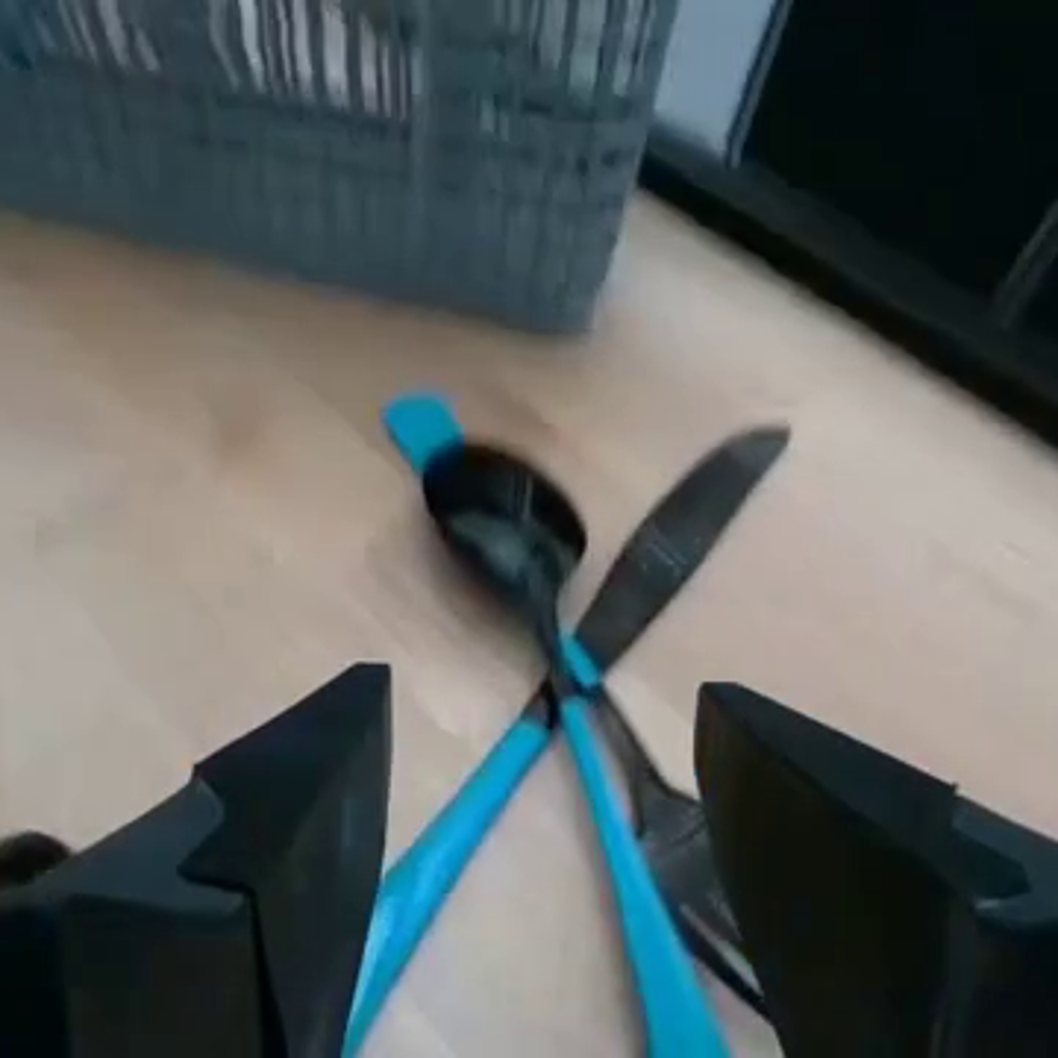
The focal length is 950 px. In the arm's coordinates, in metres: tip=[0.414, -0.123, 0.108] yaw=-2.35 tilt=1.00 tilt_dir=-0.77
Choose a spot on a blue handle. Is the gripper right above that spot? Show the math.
Blue handle: pixel (665, 997)
Where the gripper would land: (519, 952)
Offset right in the image ≈ 0.028 m
Offset up in the image ≈ -0.010 m
Image right, in the arm's axes = (cos(yaw), sin(yaw)) = (cos(-2.35), sin(-2.35)) = (-0.703, -0.711)
Image up, in the arm's axes = (-sin(yaw), cos(yaw)) = (0.711, -0.703)
Move = offset right · image right + offset up · image up = 0.028 · (-0.703, -0.711) + (-0.010) · (0.711, -0.703) = (-0.027, -0.013) m
New position = tip + move = (0.414, -0.123) + (-0.027, -0.013) = (0.387, -0.136) m
Length of the move = √((-0.027)² + (-0.013)²) = 0.030 m
Lined up (within 0.02 m)? 0.030 ≥ 0.02, so no
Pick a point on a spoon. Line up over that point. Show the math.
Spoon: pixel (506, 518)
Where the gripper would land: (519, 952)
Offset right in the image ≈ -0.001 m
Offset up in the image ≈ 0.105 m
Image right, in the arm's axes = (cos(yaw), sin(yaw)) = (cos(-2.35), sin(-2.35)) = (-0.703, -0.711)
Image up, in the arm's axes = (-sin(yaw), cos(yaw)) = (0.711, -0.703)
Move = offset right · image right + offset up · image up = -0.001 · (-0.703, -0.711) + 0.105 · (0.711, -0.703) = (0.075, -0.073) m
New position = tip + move = (0.414, -0.123) + (0.075, -0.073) = (0.489, -0.196) m
Length of the move = √(0.075² + (-0.073)²) = 0.105 m
Lined up already (within 0.02 m)? 0.105 ≥ 0.02, so no
